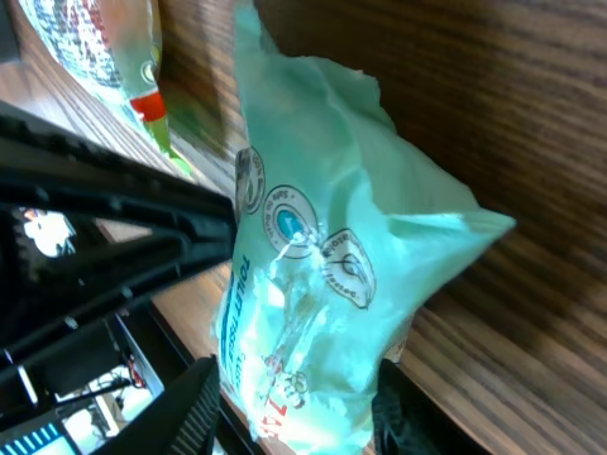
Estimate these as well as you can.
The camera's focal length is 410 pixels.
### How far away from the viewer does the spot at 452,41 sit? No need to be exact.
7 cm

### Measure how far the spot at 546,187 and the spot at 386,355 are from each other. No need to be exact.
5 cm

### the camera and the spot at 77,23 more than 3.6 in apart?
yes

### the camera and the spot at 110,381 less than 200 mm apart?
no

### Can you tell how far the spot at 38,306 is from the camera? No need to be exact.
11 cm

